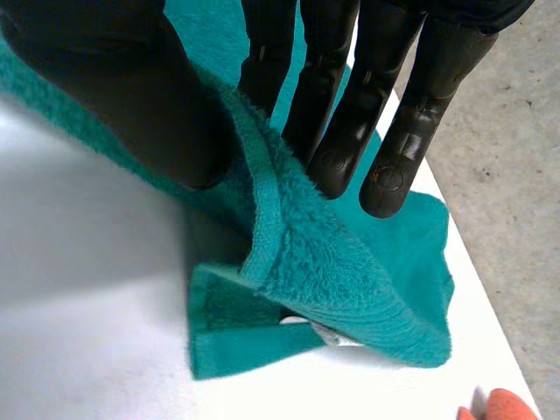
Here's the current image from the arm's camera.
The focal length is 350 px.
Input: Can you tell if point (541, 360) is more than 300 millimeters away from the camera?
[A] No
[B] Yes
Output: B
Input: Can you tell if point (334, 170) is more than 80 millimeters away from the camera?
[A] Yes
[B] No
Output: A
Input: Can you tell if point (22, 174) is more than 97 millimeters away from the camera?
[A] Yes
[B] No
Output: A
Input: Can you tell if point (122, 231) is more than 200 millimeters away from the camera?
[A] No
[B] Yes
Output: A
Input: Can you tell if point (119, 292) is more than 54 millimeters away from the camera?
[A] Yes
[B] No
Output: A
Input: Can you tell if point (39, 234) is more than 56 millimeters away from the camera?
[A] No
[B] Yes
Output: B
